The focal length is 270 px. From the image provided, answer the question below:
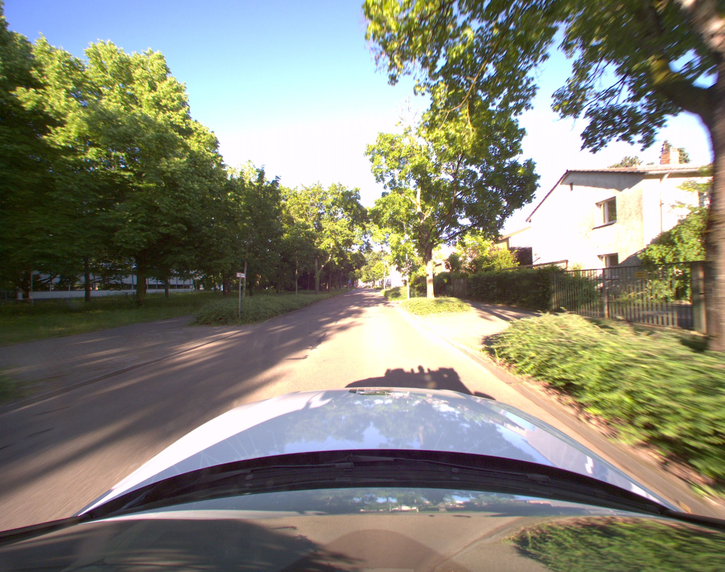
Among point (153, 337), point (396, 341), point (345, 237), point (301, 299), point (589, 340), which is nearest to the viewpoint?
point (589, 340)

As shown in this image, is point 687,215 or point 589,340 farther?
point 687,215

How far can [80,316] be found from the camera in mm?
13689

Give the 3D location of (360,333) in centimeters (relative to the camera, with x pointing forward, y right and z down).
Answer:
(880, -22, 158)

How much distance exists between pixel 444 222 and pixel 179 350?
11.9 m

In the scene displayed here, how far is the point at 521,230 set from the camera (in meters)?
28.1

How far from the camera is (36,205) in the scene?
13.7m

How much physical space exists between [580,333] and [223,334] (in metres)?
10.1

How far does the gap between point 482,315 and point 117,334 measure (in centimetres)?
1370

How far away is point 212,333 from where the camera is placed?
9954 mm

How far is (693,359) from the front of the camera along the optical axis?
2.48m

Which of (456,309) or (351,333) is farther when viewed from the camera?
(456,309)

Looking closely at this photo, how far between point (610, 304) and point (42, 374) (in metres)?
14.4

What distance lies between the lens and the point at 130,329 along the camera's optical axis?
10237mm

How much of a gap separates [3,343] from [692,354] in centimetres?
1489

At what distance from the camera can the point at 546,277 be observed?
461 inches

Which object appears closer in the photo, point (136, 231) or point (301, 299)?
point (136, 231)

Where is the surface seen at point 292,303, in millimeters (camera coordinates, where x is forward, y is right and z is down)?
(17618, -4878, 1239)

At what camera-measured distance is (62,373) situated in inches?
207

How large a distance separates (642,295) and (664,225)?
3.34m

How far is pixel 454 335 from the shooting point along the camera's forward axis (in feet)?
25.6

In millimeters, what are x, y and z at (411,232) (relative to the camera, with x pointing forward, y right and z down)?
(18320, 2941, -3445)

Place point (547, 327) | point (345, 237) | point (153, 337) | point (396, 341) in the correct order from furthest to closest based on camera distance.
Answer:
point (345, 237) > point (153, 337) > point (396, 341) > point (547, 327)
